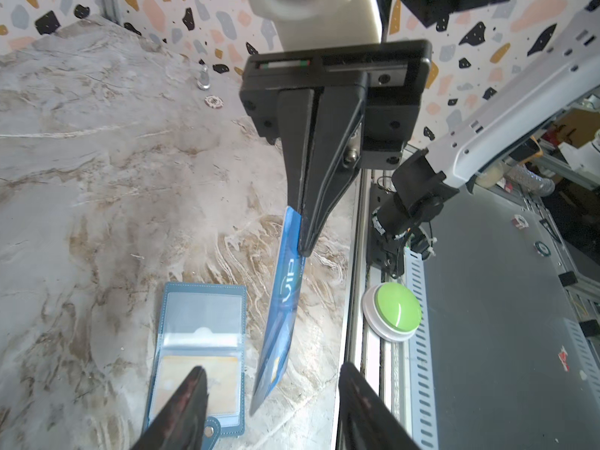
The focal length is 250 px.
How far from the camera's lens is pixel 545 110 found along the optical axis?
13.02 inches

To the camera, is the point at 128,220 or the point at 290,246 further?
the point at 128,220

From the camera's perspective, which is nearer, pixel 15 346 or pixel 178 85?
pixel 15 346

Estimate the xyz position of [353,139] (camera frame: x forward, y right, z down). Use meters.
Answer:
(0.159, 0.031, -0.048)

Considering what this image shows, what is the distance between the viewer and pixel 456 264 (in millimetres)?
550

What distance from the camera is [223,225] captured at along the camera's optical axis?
0.39 metres

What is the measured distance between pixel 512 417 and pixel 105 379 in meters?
0.56

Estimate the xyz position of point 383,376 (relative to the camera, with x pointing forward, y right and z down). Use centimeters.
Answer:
(36.2, 11.4, 19.9)

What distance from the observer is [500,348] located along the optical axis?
1.550ft

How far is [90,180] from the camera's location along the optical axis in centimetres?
34.8

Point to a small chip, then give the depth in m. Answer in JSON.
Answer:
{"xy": [213, 101], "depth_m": 0.549}

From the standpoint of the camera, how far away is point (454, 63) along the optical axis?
2.030 ft

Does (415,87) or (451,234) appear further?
(451,234)

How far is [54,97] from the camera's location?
401mm

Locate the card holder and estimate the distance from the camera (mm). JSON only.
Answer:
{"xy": [204, 311], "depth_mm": 302}

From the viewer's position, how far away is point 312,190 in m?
0.13

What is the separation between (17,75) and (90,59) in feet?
0.42

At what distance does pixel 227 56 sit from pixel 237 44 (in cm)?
3.9

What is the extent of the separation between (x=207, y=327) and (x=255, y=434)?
0.400 feet
